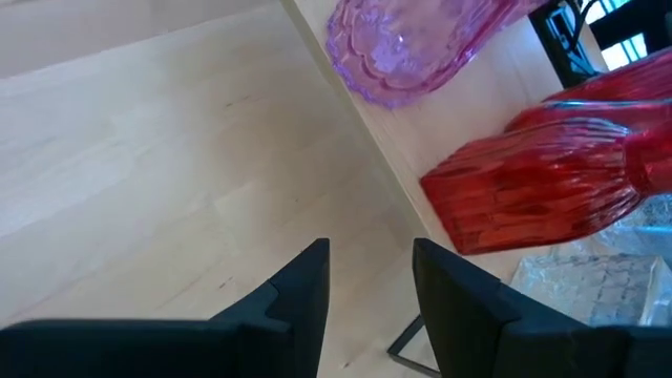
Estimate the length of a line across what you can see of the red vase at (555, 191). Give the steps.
Actual size ≈ 5.5 cm
Endpoints: (539, 126), (568, 239)
Size in pixels = √((568 − 539)² + (239 − 126)²) = 117 px
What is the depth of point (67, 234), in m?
0.23
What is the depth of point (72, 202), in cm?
23.1
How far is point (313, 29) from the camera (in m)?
0.17
